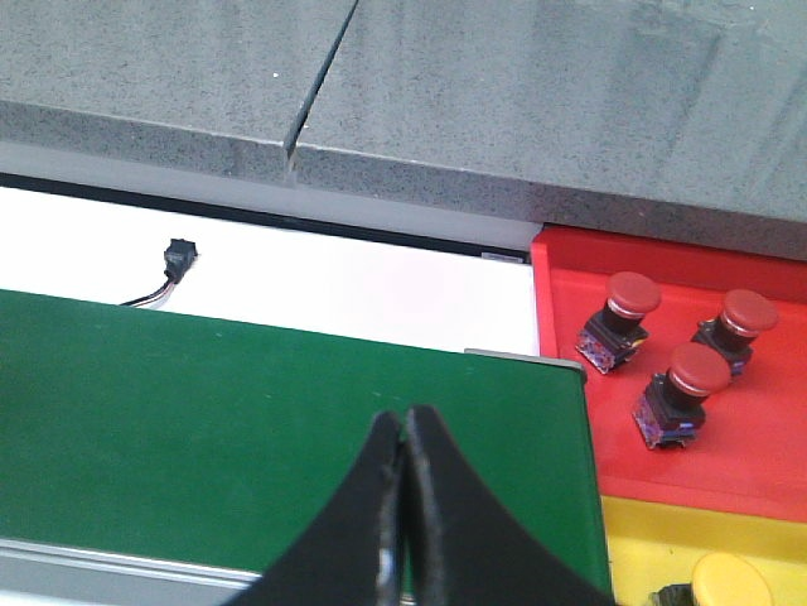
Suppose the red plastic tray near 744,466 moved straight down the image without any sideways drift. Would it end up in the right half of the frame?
Yes
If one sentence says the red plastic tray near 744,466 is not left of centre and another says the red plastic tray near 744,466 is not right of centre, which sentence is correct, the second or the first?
The first
